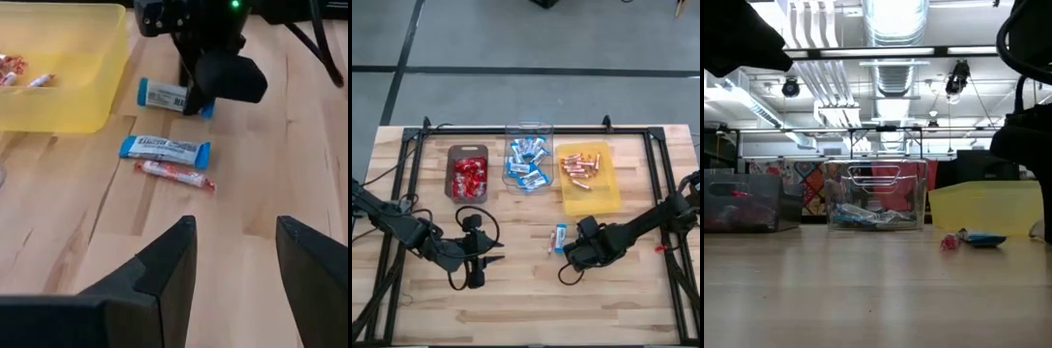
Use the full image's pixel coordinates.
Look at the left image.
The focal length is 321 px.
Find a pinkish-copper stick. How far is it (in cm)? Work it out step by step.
Pixel: (177, 177)
Opposite edges: (136, 163), (213, 183)
Span in the image = sqrt((213 - 136)^2 + (183 - 163)^2) = 80 px
Actual span ≈ 8.3 cm
Depth = focal length * actual span / span in the image = 321 * 8.3 / 80 = 33.3 cm
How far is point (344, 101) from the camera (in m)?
0.40
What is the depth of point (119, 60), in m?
0.41
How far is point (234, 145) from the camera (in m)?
0.35
